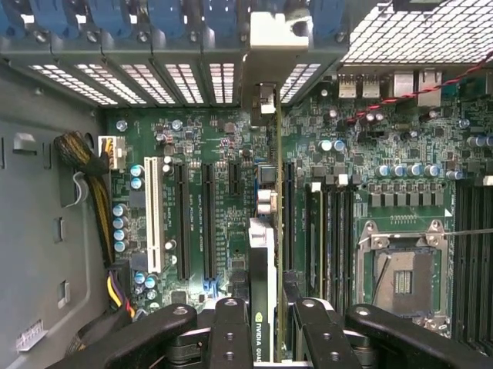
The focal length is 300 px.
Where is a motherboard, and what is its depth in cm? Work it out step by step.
Pixel: (370, 181)
Edge pixels: (113, 202), (457, 211)
Span in pixels = sqrt((457 - 113)**2 + (211 - 202)**2) = 344 px
True span ~ 27.7 cm
Depth = focal length * true span / span in pixels = 300 * 27.7 / 344 = 24.2 cm
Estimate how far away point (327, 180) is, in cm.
22.2
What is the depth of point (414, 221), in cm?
24.6
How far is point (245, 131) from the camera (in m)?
0.236
